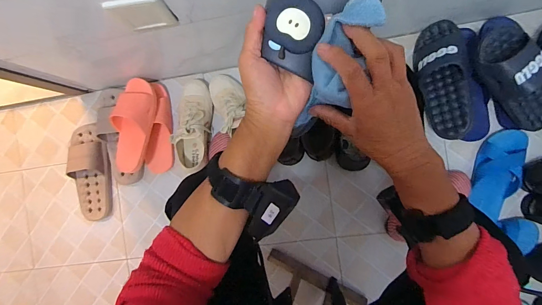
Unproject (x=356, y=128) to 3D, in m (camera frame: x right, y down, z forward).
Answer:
(0.089, -0.025, 0.310)

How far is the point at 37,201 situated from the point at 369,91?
1.119 meters

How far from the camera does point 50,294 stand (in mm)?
988

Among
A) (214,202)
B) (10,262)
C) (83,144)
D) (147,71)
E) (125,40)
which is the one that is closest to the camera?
(214,202)

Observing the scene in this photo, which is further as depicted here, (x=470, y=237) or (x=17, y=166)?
(x=17, y=166)

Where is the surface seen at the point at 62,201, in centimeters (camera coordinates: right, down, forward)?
(-64.3, 15.0, 92.1)

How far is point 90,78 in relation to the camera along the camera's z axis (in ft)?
2.867

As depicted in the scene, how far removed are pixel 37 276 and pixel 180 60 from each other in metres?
0.845

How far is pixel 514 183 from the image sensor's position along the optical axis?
0.707 m

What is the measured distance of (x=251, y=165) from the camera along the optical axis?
320mm

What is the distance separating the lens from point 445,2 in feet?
2.373

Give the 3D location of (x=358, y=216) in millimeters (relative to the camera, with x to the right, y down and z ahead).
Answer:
(238, 174, 808)

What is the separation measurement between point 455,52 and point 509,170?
1.023 ft

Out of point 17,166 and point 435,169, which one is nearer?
point 435,169

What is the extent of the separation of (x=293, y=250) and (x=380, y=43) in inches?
26.46

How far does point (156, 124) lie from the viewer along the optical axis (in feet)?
2.663

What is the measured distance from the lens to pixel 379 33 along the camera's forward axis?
2.442 feet

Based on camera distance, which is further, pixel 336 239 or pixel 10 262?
pixel 10 262

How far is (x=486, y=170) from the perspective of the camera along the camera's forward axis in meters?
0.722

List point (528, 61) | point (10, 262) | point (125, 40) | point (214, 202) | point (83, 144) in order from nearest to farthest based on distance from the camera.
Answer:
1. point (214, 202)
2. point (528, 61)
3. point (125, 40)
4. point (83, 144)
5. point (10, 262)

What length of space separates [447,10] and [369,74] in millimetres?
626

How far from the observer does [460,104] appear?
0.680 meters

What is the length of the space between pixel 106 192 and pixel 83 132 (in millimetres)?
194
